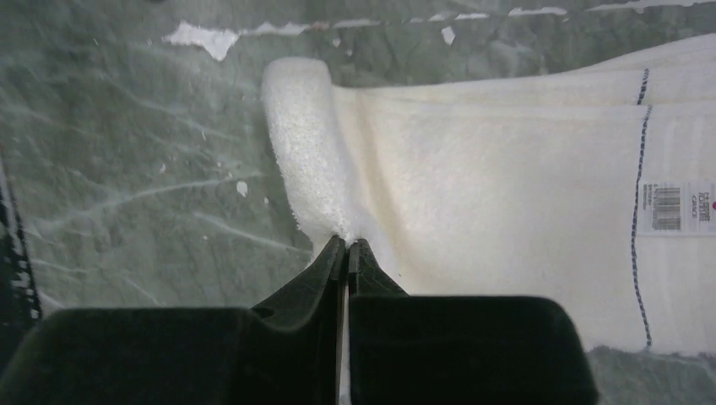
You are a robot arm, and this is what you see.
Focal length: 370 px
Looking at the surface at (322, 142) and the surface at (643, 37), the camera sits closer to the surface at (322, 142).
Judging by eye, the surface at (159, 234) is 0.216m from the camera.
Relative to the camera, the surface at (56, 42) sits at a depth of 0.196m.
